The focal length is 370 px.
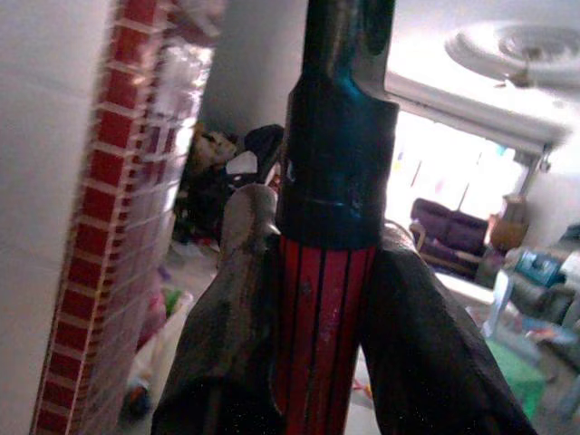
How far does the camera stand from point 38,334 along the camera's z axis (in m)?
0.520

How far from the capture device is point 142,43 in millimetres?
411

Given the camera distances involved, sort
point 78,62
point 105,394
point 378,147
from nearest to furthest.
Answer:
point 378,147, point 78,62, point 105,394

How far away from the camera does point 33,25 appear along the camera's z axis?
0.441 m

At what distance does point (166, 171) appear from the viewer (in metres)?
0.530

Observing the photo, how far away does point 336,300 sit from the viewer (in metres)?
0.074

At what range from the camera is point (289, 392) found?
80 millimetres

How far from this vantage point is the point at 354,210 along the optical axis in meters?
0.068

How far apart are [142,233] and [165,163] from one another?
10.3cm

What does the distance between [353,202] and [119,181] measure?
17.30 inches

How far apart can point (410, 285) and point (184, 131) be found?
0.530 m

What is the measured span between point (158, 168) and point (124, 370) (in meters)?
0.379

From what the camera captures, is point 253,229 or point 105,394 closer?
point 253,229

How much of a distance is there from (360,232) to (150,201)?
0.487 m

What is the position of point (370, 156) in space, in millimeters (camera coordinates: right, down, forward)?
(14, -10, 67)

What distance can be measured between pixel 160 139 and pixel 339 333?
0.459m

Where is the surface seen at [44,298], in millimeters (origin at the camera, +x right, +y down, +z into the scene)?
(-339, 115, 507)

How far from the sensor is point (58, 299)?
49.8cm

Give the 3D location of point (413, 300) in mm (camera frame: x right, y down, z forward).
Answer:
(22, 15, 67)

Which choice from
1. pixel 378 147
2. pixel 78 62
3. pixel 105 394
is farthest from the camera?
pixel 105 394

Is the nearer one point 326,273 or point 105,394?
point 326,273

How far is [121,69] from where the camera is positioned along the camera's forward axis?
420 mm

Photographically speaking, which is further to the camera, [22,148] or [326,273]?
[22,148]
